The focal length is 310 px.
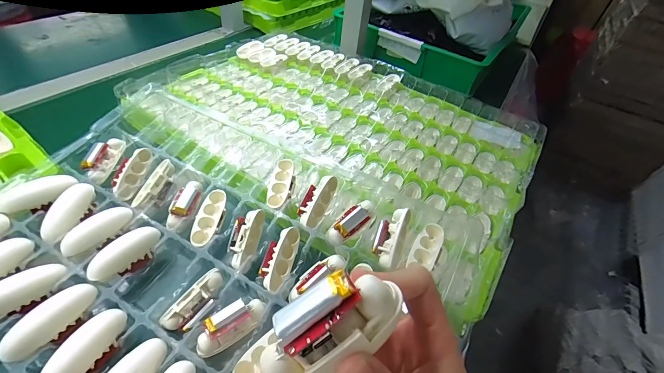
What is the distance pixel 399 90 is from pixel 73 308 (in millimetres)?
573

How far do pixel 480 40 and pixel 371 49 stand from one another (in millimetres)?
243

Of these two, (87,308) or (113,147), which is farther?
(113,147)

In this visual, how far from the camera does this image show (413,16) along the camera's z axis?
2.397 feet

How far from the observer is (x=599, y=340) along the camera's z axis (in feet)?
2.75

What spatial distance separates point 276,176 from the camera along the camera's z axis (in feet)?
1.17

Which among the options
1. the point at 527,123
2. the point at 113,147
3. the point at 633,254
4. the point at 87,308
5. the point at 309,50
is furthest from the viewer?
the point at 633,254

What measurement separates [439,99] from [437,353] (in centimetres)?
52.5

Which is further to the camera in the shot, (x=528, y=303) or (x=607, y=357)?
(x=528, y=303)

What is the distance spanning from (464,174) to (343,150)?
18.3 cm

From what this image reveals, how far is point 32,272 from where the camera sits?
0.894 feet

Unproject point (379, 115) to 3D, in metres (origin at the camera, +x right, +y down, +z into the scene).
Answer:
(0.082, -0.122, 0.532)

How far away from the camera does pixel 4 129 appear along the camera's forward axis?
0.43 metres

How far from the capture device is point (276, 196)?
33.9 cm

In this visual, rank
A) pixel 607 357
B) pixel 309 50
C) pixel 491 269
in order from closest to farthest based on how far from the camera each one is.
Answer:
pixel 491 269 → pixel 309 50 → pixel 607 357

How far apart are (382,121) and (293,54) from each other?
0.26 metres

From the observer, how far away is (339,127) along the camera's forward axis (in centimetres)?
50.0

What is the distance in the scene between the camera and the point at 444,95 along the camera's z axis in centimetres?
57.9

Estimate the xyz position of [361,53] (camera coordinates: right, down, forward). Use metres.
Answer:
(0.062, -0.283, 0.660)

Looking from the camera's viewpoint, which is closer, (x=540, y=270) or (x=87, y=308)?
(x=87, y=308)

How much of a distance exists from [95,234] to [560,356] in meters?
1.13

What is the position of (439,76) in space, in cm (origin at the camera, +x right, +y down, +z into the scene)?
(22.8, -23.3, 66.1)

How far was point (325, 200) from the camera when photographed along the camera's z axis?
336 millimetres
